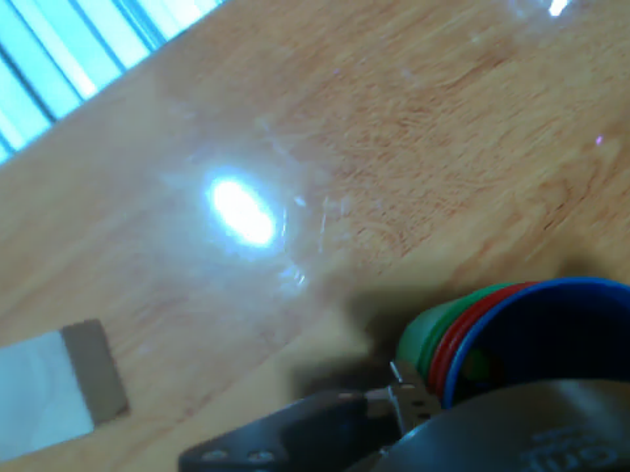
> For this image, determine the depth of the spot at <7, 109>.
36.1 centimeters.
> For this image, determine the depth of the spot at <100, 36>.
35.2 centimeters.
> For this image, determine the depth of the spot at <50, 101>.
35.9 centimeters.
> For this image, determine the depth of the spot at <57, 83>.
35.8 centimeters.
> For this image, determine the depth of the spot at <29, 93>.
36.0 centimeters.
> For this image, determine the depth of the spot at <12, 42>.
35.6 centimeters.
